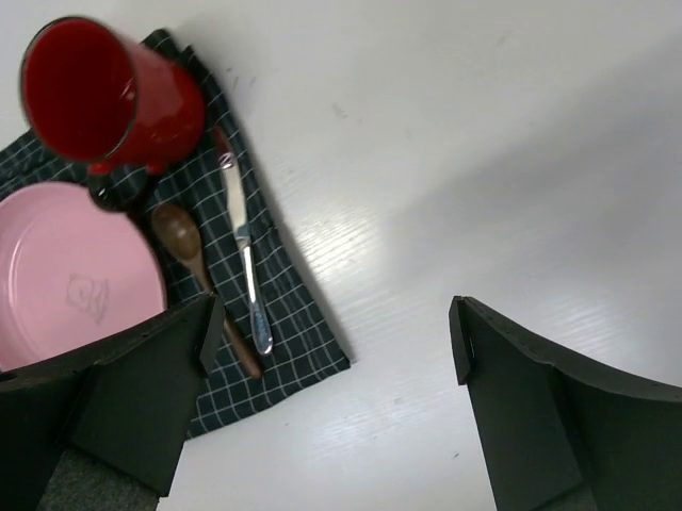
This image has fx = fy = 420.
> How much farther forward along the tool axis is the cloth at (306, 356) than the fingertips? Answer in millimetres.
68 millimetres ahead.
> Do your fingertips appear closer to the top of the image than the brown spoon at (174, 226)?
No.
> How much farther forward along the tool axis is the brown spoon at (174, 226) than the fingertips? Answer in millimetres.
148 millimetres ahead.
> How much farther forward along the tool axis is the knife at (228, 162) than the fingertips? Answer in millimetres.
182 millimetres ahead.
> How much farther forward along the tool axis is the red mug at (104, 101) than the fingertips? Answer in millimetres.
207 millimetres ahead.
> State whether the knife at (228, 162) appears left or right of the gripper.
Left, judging by the image.
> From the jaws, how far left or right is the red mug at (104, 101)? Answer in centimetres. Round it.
18 centimetres left to line up with the red mug at (104, 101).
